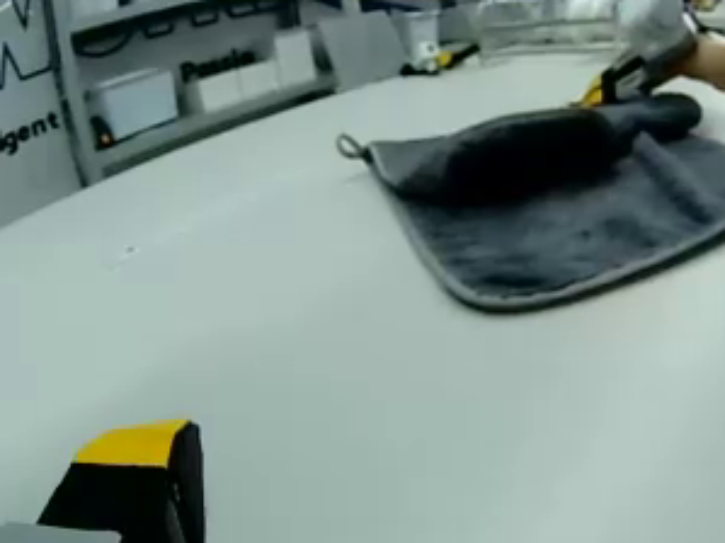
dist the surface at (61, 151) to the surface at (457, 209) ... 255.1 cm
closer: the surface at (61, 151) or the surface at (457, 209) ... the surface at (457, 209)
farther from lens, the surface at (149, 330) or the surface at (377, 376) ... the surface at (149, 330)
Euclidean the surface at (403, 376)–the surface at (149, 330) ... 20.4 cm
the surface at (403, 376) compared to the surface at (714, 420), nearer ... the surface at (714, 420)
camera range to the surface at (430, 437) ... 20.3 cm
